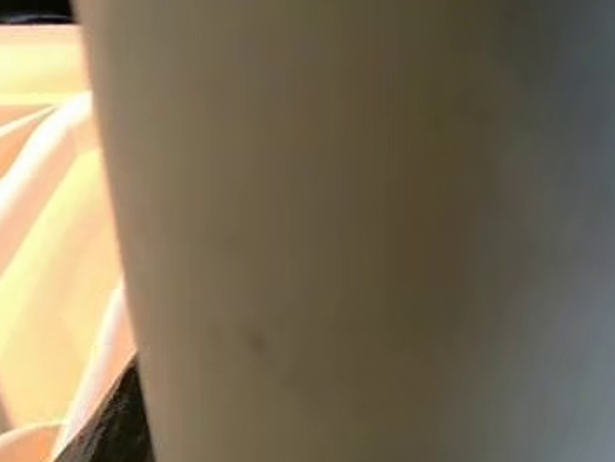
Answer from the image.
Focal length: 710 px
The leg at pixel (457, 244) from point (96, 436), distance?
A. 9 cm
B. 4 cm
B
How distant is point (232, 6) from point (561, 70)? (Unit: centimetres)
2 cm
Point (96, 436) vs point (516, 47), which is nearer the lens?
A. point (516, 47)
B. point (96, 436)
A
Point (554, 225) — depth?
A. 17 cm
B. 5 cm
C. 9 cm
B
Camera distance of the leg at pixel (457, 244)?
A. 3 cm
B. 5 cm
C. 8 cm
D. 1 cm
B
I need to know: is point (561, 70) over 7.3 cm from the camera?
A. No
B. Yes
A
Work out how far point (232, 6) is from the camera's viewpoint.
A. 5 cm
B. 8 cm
A
